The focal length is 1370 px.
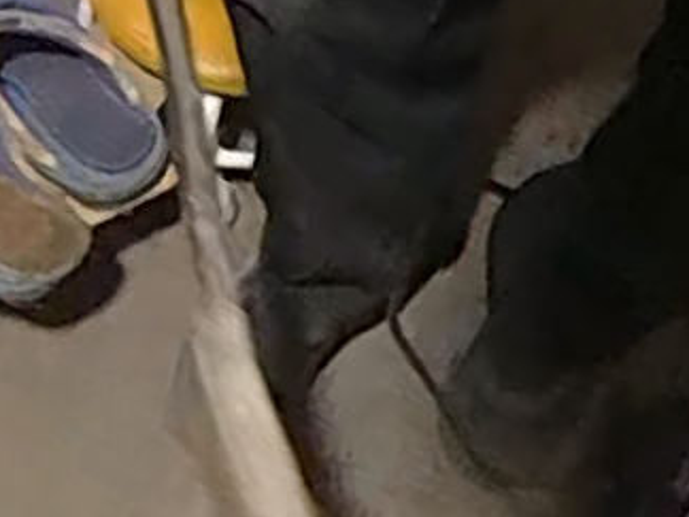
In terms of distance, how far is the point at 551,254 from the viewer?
1.150 m

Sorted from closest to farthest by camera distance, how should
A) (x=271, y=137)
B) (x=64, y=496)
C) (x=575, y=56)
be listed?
1. (x=271, y=137)
2. (x=64, y=496)
3. (x=575, y=56)

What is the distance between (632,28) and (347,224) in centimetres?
37.8

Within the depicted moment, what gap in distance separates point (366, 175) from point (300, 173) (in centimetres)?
5.3

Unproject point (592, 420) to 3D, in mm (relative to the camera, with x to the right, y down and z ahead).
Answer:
(201, 131, 1132)

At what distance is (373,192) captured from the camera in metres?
1.024

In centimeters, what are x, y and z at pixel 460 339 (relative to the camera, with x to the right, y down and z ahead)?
(9.6, 6.7, 115.0)

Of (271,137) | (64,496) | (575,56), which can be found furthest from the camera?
(575,56)

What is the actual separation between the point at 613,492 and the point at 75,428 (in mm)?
435

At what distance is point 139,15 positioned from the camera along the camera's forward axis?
105.4 centimetres

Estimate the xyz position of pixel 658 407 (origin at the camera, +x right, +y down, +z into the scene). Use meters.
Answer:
(0.253, 0.120, 1.125)

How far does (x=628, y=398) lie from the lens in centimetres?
113.0

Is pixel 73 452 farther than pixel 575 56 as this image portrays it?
No

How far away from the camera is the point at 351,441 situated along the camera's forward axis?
112.7 cm

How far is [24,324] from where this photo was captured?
3.726 feet

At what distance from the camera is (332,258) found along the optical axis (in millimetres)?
1040

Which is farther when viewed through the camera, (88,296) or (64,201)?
(88,296)

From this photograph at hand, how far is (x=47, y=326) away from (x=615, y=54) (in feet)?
1.825

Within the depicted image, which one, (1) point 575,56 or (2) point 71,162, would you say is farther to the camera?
(1) point 575,56

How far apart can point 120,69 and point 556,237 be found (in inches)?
15.24

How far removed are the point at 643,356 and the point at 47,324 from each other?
49.1cm

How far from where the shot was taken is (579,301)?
1.149m

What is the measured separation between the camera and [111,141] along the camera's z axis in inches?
40.10
